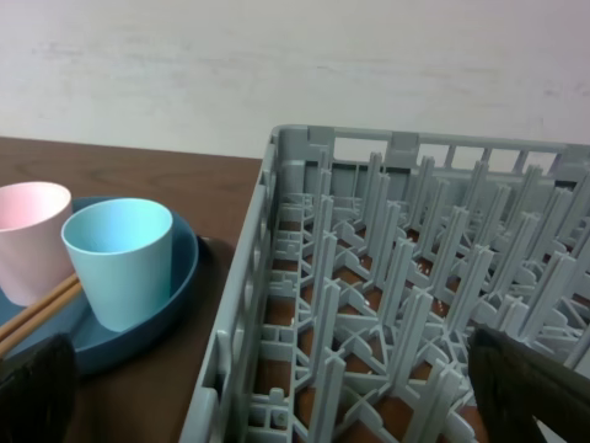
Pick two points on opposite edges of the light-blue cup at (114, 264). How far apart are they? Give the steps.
Physical size ≈ 6.5 cm
Edge pixels: (80, 279), (171, 241)
Size in pixels = √((171 − 80)² + (279 − 241)²) = 99 px
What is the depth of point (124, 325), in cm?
29.7
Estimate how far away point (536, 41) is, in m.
0.483
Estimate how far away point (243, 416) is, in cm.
23.1
